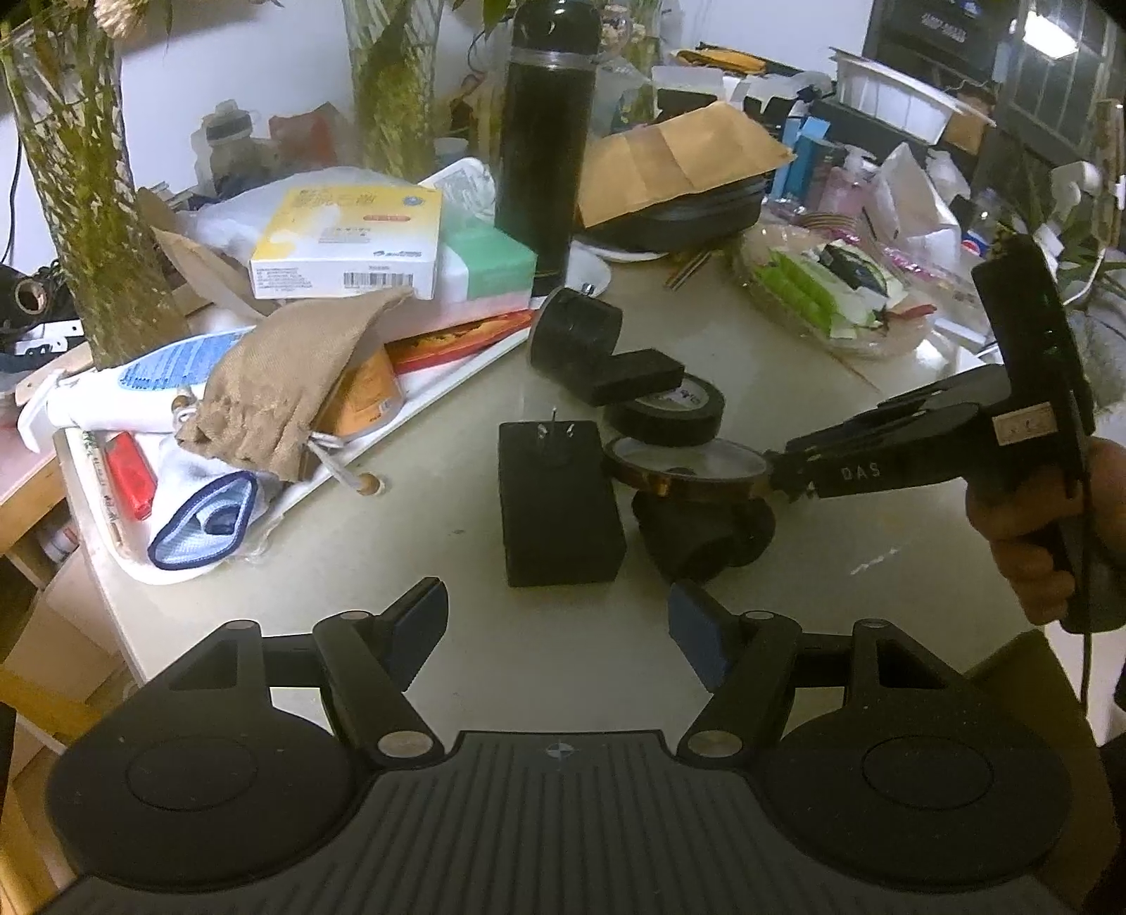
Relative to the camera, what is the 3D location of the black flask? Give three values in centimeters along the axes x right, y up, z backward. Answer: (-1.1, 23.1, -31.8)
Express the location of the cloth pouch relative to the camera as a 3D vector in centimeters, with the axes being x right, y up, z backward. Answer: (-13.1, 4.2, -22.1)
so where's the black cylinder mount relative to the camera? x, y, z please, in centimeters, axes x right, y up, z backward. Answer: (1.6, 7.7, -30.3)
Could you estimate the x, y, z coordinates of the black power adapter relative to the camera? I'd like them in centimeters, and the axes are x right, y up, z backward. Answer: (0.1, -1.8, -24.1)
